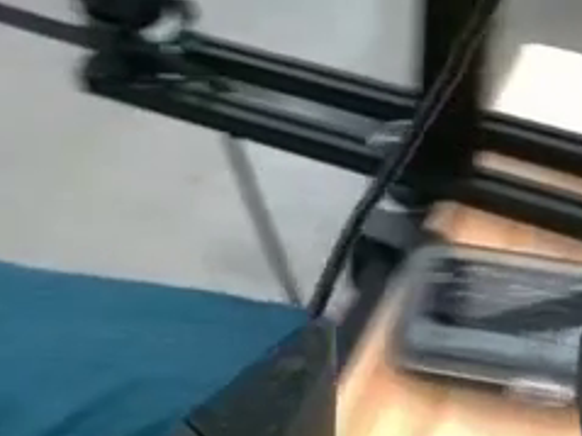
The spot at pixel (451, 76) from the spot at pixel (266, 249), distance, in m? A rough figure will do. ~1.0 m
Ranking the spot at pixel (281, 35) and the spot at pixel (451, 76) by distance from the camera, which comes out farther? The farther one is the spot at pixel (281, 35).
Need to know the nearer one: the spot at pixel (135, 140) or the spot at pixel (266, 249). Looks like the spot at pixel (266, 249).
Please report the distance between the lens and the spot at pixel (400, 364). In m, please. A rough figure will do. Around 0.4 m.
Could you work out the distance between the spot at pixel (135, 140) and the spot at pixel (64, 215), in m? A rough figure will do. They're about 0.2 m apart.
Find the distance between the spot at pixel (281, 35) and the spot at pixel (278, 183). In m, please. A rough figure will do. Looks like 0.5 m.
